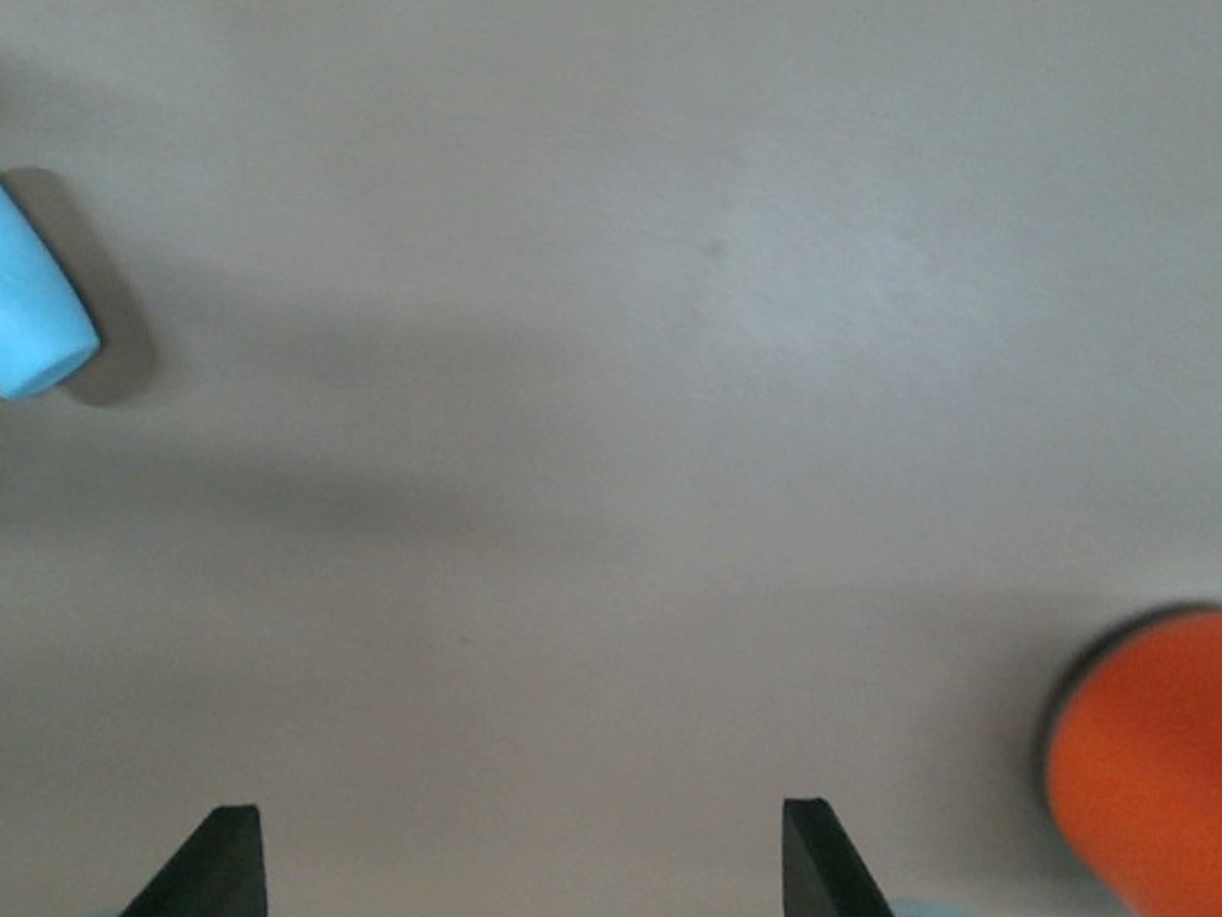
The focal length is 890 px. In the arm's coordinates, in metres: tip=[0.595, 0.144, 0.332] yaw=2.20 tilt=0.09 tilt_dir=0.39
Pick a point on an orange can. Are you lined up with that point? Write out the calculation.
Orange can: at (1177, 721)
Where the gripper would land: (569, 479)
Offset right in the image ~ 0.302 m
Offset up in the image ~ -0.112 m
Image right, in the arm's axes = (cos(yaw), sin(yaw)) = (cos(2.20), sin(2.20)) = (-0.589, 0.808)
Image up, in the arm's axes = (-sin(yaw), cos(yaw)) = (-0.808, -0.589)
Move = offset right * image right + offset up * image up = 0.302 * (-0.589, 0.808) + (-0.112) * (-0.808, -0.589) = (-0.087, 0.310) m
Target = tip + move = (0.595, 0.144) + (-0.087, 0.310) = (0.508, 0.454) m
Distance to move = sqrt((-0.087)**2 + 0.310**2) = 0.322 m
Lined up (within 0.02 m)? 0.322 >= 0.02, so no
